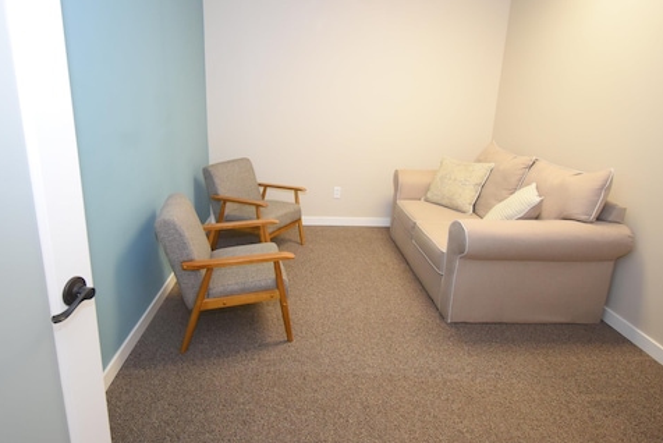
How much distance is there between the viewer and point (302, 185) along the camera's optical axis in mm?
3943

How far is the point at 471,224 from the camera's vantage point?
222 cm

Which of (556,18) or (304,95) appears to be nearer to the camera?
(556,18)

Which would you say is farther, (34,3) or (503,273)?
(503,273)

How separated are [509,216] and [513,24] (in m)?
2.10

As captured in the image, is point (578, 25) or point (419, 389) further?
point (578, 25)

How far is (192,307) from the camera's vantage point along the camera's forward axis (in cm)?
200

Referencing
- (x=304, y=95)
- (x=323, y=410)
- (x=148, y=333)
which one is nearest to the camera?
(x=323, y=410)

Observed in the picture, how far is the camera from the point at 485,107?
385 cm

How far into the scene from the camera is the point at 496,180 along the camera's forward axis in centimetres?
311

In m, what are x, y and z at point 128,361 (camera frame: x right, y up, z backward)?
(-1.08, -0.74, -1.95)

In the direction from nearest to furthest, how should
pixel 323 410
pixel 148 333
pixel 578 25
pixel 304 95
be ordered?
1. pixel 323 410
2. pixel 148 333
3. pixel 578 25
4. pixel 304 95

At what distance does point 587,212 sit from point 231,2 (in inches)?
128

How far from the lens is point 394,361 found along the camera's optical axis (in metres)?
2.13

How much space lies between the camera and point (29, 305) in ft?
2.59

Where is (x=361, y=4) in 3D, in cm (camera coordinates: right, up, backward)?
(27, 203, -340)

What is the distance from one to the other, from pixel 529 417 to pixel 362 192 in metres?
2.54

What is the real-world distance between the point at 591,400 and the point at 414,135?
2590 mm

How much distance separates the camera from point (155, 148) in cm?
226

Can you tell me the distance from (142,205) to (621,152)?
2924 mm

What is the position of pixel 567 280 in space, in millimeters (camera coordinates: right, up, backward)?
(1395, -341, -2440)

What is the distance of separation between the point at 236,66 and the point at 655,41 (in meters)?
3.04

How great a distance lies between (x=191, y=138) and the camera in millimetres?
3055
